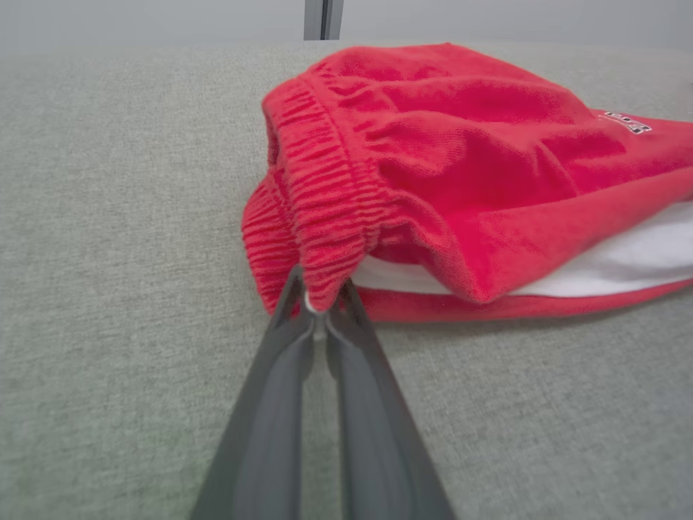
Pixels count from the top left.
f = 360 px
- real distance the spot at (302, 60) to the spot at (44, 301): 23 cm
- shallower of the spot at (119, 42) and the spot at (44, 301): the spot at (44, 301)
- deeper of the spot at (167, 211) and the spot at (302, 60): the spot at (302, 60)
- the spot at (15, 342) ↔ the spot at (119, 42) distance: 58 cm
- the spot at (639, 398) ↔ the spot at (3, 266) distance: 24 cm
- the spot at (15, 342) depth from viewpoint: 11 cm
